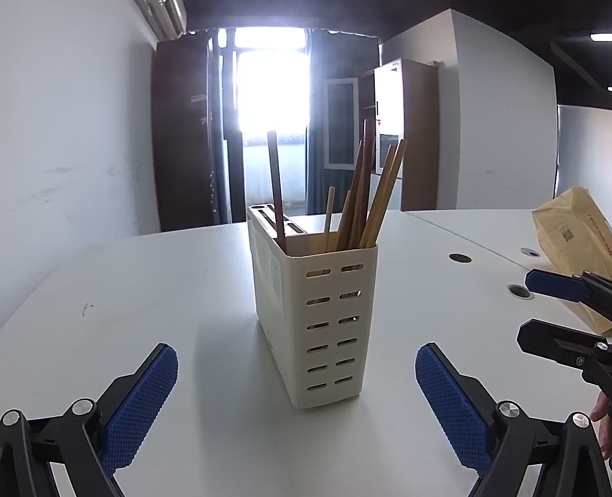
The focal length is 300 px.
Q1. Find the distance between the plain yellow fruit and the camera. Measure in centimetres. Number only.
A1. no plain yellow fruit visible

Q2. Point to a cream slotted utensil holder, then give the depth in centimetres.
A2. <316, 314>, 22.9 centimetres

Q3. What's the camera depth reading for the surface at <117, 315>, in centimetres? Number only.
A3. 42.5

Q4. In terms of distance to the camera, which is greater: the surface at <81, 237> or the surface at <485, 98>?
A4. surface at <485, 98>

